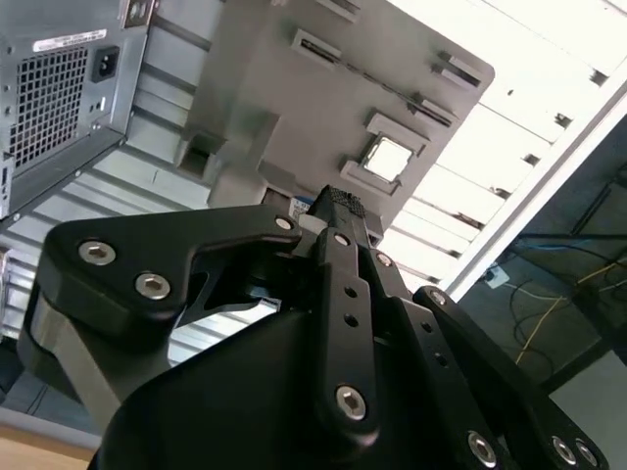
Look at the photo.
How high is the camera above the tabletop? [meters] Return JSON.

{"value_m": 0.341}

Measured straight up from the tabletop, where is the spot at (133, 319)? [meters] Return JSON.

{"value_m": 0.292}

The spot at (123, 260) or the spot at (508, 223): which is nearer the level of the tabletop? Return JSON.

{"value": "spot at (508, 223)"}

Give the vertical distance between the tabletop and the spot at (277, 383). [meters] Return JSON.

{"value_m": 0.295}

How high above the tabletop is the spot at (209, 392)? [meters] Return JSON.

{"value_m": 0.301}

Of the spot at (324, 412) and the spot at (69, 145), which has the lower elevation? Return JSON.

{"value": "spot at (69, 145)"}

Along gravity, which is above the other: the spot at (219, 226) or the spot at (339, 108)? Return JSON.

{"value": "spot at (219, 226)"}

